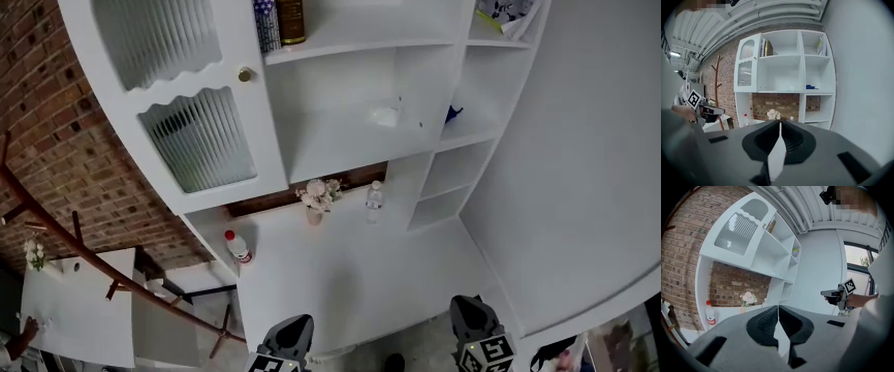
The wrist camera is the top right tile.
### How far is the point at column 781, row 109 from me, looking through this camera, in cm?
81.4

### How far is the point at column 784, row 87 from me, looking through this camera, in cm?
71.2

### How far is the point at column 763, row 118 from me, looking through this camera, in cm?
88.2

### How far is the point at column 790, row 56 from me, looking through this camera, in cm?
46.6

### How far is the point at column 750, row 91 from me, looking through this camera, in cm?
51.9

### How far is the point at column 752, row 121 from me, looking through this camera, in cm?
83.9

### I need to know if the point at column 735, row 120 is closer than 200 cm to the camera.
yes

